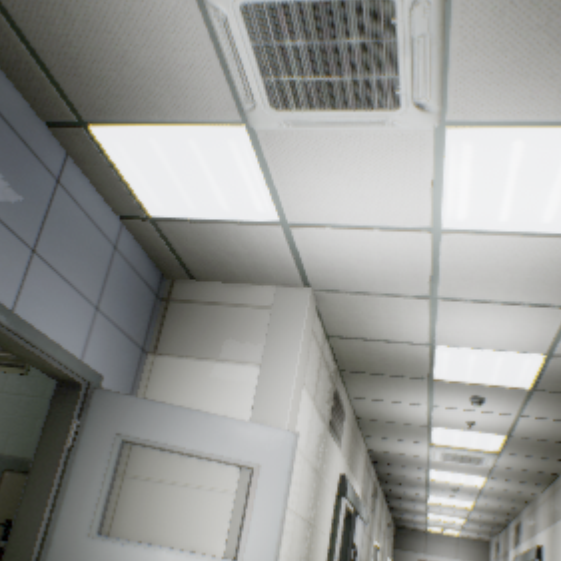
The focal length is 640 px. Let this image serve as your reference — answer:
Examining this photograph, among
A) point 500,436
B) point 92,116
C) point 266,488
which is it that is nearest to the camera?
point 92,116

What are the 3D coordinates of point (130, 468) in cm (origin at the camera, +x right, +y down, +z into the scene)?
(-117, 147, 484)

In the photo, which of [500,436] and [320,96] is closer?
[320,96]

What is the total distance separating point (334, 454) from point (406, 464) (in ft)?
14.0

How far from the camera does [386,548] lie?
56.6ft

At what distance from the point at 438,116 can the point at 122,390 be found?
10.1ft

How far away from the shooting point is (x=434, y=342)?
5823mm

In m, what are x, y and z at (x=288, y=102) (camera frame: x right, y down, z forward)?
(0.04, -0.85, 3.22)

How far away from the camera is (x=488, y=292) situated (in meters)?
4.75

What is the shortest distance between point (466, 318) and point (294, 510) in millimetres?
2158

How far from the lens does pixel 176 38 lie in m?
3.05

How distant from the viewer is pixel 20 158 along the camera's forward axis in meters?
3.63

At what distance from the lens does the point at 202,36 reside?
3.02 meters

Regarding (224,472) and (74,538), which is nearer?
(74,538)

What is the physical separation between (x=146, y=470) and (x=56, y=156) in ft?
7.84

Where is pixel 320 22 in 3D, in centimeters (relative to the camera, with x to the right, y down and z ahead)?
(16, -105, 276)

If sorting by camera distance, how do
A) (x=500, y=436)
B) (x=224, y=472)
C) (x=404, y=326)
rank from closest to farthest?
(x=224, y=472) → (x=404, y=326) → (x=500, y=436)

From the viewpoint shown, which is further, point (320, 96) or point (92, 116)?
point (92, 116)

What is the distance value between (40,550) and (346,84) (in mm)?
3289

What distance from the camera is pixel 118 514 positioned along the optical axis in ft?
15.4

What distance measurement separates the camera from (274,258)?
15.9 ft

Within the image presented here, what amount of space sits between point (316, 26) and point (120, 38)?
3.18 feet

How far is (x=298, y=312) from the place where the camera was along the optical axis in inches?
202
